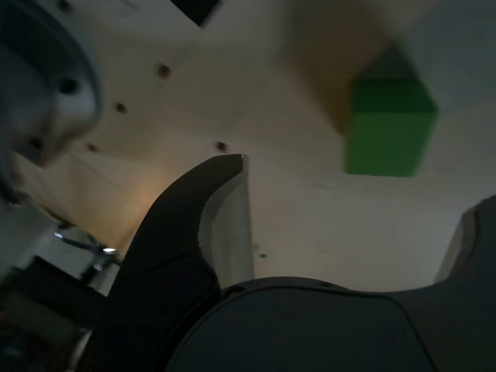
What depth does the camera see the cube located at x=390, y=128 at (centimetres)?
15.2 cm.
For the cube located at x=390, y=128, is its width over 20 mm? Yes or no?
Yes.
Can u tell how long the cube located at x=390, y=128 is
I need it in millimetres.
55 mm.
